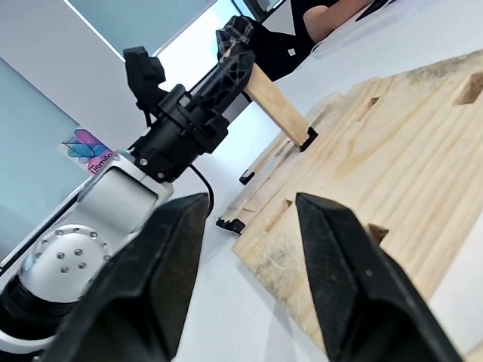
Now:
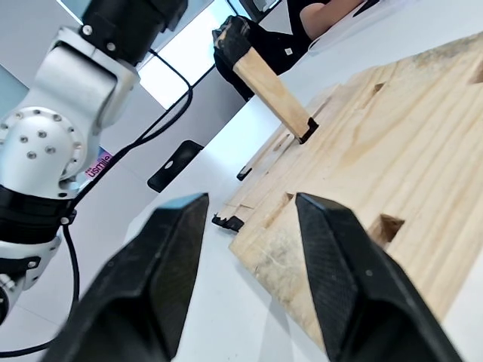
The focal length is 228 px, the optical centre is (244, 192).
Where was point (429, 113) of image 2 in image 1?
[417, 130]
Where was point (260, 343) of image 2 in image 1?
[260, 337]
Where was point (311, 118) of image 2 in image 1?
[310, 128]
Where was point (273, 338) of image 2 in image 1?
[272, 332]
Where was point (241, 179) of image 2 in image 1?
[243, 183]
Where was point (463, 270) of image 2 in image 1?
[434, 276]
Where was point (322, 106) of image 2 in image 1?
[322, 115]
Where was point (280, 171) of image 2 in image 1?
[280, 178]
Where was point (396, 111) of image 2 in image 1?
[388, 126]
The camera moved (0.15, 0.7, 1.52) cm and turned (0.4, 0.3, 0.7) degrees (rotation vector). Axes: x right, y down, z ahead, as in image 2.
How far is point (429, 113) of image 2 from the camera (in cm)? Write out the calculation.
Same point in image 1: (417, 130)
Lens distortion: small
With the camera's turn undone = (417, 130) rotated by (-0.4, -0.3, -0.7) degrees = (414, 130)
Shift in y = 130 - 113 = 17 px
Pixels from centre = 130 - 192 = -62 px
Depth = (focal length * move down - pixels from centre * move ahead) / shift = (228 * 0.7 - (-62) * 1.52) / 17 = (159.6 - (-94.24)) / 17 = 253.84 / 17 = 14.9 cm
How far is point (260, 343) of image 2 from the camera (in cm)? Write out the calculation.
Same point in image 1: (260, 337)
Lens distortion: small
With the camera's turn undone = (260, 337) rotated by (-0.4, -0.3, -0.7) degrees = (261, 339)
Shift in y = 339 - 343 = -4 px, too small to triangulate
Depth by eye ≈ 14.6 cm
